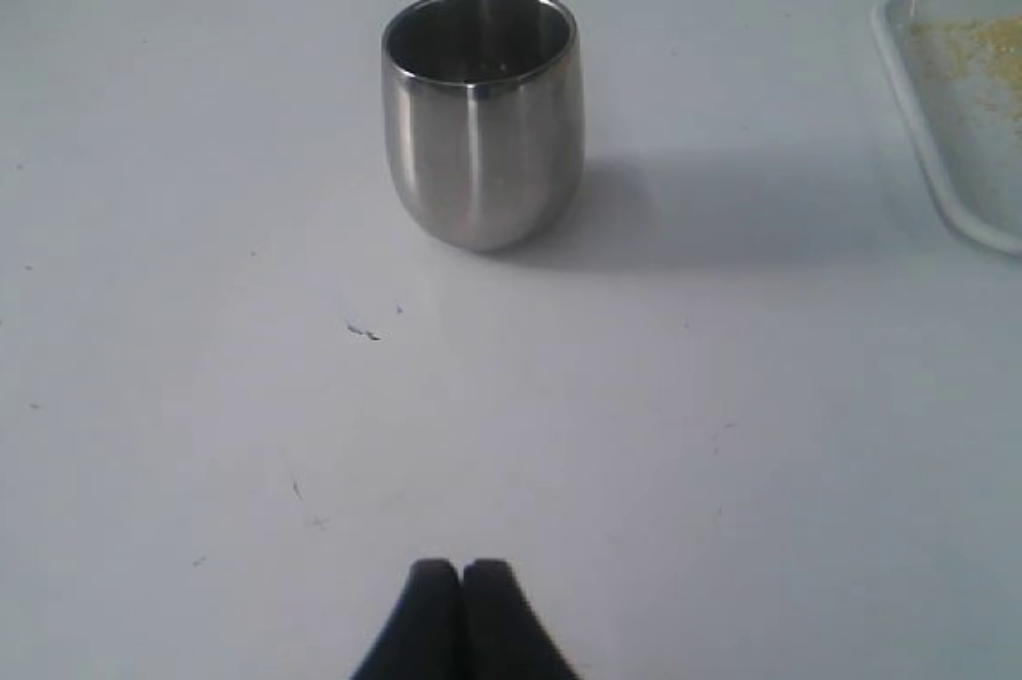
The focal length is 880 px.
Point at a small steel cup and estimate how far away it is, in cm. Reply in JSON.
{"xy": [482, 93], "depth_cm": 28.4}
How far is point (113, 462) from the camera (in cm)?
28.9
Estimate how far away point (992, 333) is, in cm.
29.4
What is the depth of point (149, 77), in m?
0.47
